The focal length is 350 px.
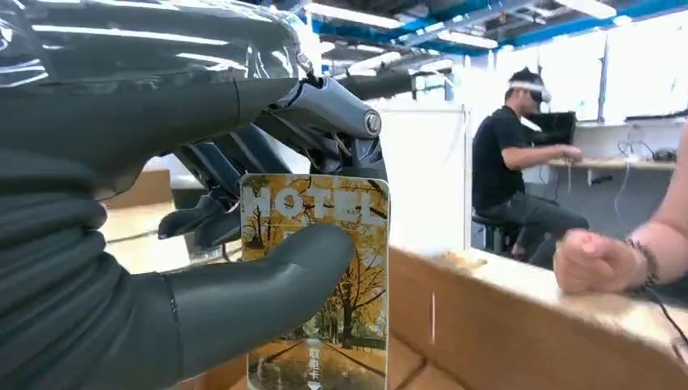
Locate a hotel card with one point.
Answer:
[350, 312]

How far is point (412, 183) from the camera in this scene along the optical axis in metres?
0.521

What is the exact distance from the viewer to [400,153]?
502 millimetres

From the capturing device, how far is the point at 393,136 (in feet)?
1.608
